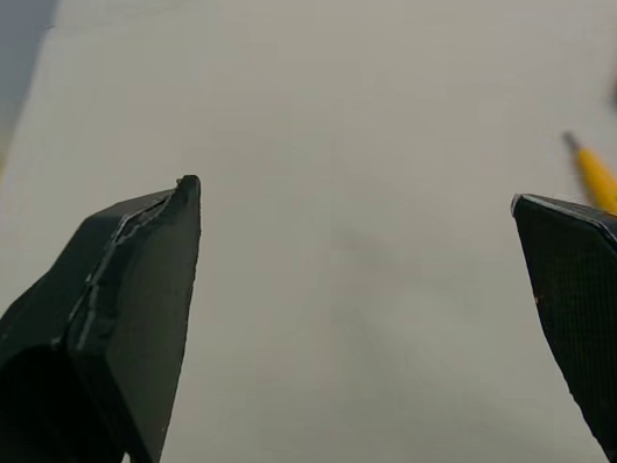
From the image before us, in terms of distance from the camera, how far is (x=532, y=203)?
0.295ft

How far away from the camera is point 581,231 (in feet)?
0.234

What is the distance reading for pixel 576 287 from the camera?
0.073 meters

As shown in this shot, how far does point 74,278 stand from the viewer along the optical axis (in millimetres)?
61

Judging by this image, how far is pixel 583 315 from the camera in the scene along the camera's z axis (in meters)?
0.071

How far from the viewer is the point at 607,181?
0.201 m

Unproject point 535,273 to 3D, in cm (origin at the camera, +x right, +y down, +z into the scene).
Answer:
(4.5, 0.8, 8.9)

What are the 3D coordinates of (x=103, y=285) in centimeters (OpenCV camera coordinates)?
(-2.6, 0.7, 6.0)

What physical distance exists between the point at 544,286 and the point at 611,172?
16.3 centimetres

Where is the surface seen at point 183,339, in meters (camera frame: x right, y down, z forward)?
(-0.023, 0.020, 0.086)

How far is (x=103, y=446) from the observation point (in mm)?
64

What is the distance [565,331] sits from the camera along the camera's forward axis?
0.077m

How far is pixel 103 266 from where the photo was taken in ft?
0.204
